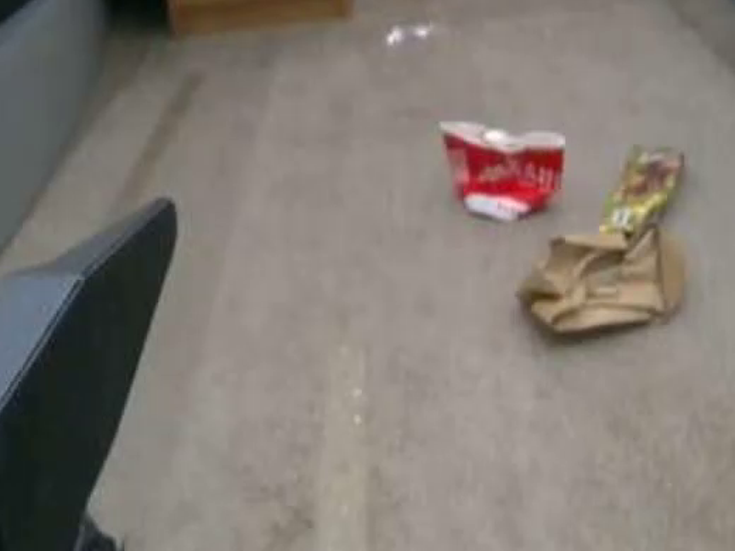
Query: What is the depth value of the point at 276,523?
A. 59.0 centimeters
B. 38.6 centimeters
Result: A
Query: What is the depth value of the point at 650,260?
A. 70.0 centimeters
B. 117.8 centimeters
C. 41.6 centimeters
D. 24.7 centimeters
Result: A
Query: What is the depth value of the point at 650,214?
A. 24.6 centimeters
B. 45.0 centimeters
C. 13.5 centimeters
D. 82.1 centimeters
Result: D
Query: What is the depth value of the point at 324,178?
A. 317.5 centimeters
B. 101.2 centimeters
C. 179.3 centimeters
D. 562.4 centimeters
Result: B
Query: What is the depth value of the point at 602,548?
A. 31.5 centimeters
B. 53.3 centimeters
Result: B
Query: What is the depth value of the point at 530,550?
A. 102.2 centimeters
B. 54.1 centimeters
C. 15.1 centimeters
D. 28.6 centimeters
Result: B
